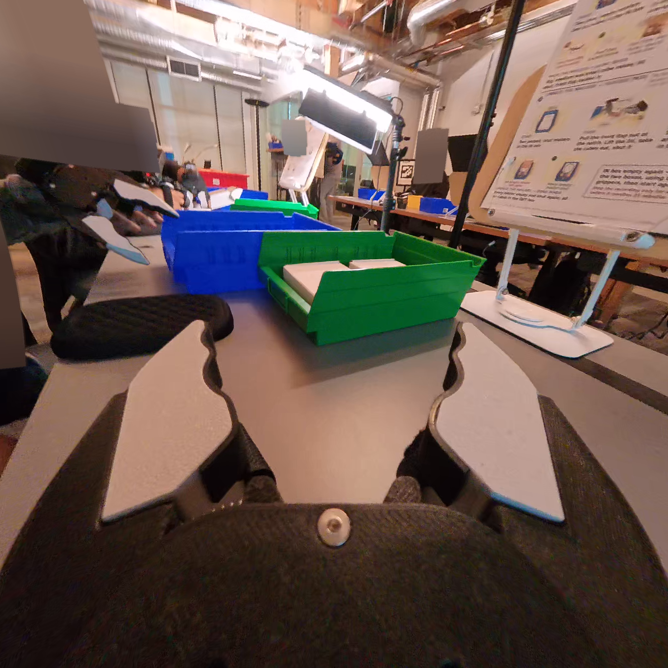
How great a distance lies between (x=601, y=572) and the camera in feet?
0.16

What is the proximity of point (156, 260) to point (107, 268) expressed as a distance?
91 millimetres

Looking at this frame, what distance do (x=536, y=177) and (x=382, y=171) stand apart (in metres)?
2.76

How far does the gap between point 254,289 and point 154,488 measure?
469 millimetres

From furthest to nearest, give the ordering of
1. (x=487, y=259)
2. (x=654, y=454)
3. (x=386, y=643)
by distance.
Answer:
(x=487, y=259) → (x=654, y=454) → (x=386, y=643)

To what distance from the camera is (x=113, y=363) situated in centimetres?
29.2

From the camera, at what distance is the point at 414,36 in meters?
3.73

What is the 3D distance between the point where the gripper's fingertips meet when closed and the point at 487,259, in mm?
1995

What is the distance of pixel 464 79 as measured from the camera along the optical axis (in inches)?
180.47

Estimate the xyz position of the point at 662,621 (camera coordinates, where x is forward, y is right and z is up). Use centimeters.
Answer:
(4.3, 5.0, -4.4)

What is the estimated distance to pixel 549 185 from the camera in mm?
419

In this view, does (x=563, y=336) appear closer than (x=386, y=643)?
No

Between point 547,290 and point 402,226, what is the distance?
4.221ft

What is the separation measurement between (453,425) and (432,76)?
21.509 ft

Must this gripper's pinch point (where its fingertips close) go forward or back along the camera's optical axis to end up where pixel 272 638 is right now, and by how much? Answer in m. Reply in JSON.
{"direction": "back", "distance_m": 0.106}

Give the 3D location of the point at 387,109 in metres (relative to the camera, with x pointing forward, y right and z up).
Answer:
(0.774, 0.148, 0.620)

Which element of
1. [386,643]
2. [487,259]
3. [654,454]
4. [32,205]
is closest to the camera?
[386,643]

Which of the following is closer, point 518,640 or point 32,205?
point 518,640

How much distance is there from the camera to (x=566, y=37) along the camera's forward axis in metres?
0.41

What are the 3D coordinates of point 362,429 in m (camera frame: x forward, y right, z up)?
(0.246, 0.025, -0.084)

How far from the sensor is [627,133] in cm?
35.2

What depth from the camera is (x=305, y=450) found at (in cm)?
22.3

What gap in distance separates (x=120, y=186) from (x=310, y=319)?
1.250 ft

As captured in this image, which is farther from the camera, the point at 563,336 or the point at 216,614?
the point at 563,336

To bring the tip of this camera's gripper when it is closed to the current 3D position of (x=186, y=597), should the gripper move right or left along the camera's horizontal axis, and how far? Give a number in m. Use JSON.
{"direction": "left", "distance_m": 0.022}

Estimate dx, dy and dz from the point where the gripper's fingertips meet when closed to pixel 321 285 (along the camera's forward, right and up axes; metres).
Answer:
(0.158, -0.013, 0.044)

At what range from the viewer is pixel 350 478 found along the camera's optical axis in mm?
206
